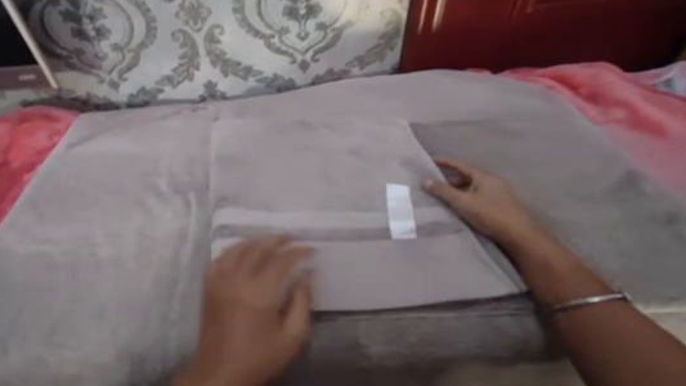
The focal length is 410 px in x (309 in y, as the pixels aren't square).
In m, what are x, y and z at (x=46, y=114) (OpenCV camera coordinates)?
(-0.499, -0.171, 0.593)

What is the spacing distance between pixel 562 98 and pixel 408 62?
24.4cm

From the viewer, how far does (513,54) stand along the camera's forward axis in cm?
79.6

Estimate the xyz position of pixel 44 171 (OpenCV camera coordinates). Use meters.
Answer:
(-0.436, -0.037, 0.525)

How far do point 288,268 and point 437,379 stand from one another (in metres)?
0.221

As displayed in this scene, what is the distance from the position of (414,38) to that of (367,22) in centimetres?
8.9

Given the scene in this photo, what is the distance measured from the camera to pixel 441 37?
2.401 ft

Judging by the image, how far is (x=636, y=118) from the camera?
667 millimetres

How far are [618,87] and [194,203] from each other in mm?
669

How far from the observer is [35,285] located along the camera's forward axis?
0.381 m

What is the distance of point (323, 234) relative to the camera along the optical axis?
0.435 metres

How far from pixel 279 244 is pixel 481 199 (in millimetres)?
222

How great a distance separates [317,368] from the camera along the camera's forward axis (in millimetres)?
379

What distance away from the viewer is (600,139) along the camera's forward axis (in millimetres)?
630

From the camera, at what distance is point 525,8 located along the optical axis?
2.369 ft

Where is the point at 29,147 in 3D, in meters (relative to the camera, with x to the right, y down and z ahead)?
(-0.498, -0.091, 0.560)

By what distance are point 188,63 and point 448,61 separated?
0.468 meters

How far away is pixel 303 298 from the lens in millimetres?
315
